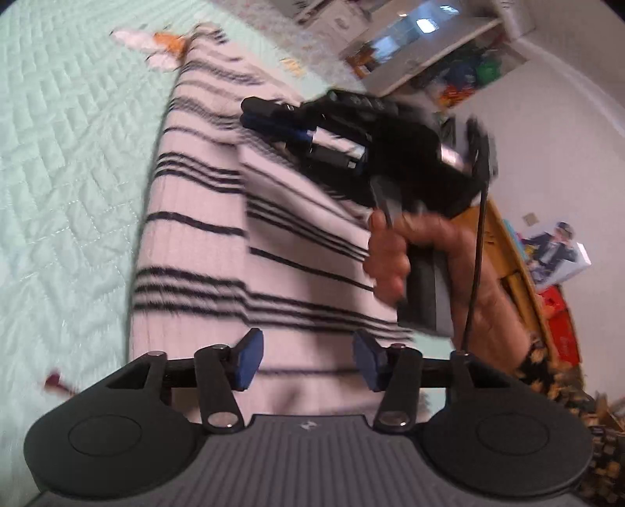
the surface at (337,23) z-depth ... 162.1 centimetres.
depth order the surface at (218,478) vs the surface at (241,35) - farther ... The surface at (241,35).
the surface at (300,308) depth ... 20.4 centimetres.
the surface at (517,109) range from camera ... 159.2 centimetres.
nearest pick (the surface at (116,54), the surface at (481,44)) ... The surface at (116,54).
real distance the surface at (218,478) to the surface at (300,308) ... 16.1 centimetres.
